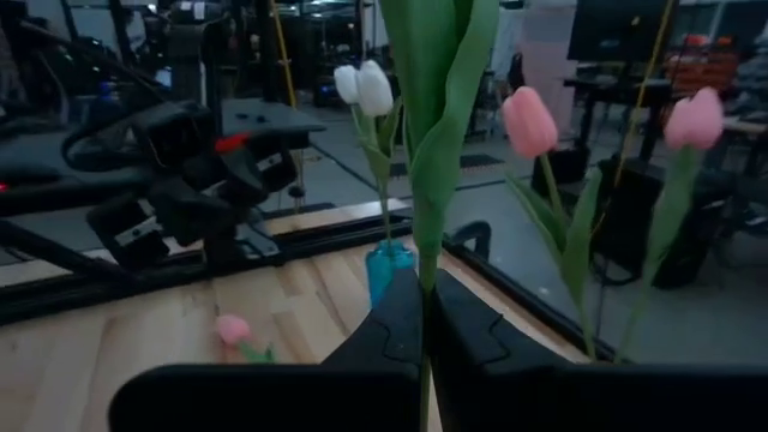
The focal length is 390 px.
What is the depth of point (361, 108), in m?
0.346
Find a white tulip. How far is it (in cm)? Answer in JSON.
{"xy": [375, 90], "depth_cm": 32.9}
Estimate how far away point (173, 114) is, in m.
0.353
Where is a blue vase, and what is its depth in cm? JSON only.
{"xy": [388, 259], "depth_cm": 51.1}
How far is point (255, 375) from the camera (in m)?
0.035
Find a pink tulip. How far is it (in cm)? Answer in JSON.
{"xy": [529, 124], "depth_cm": 25.2}
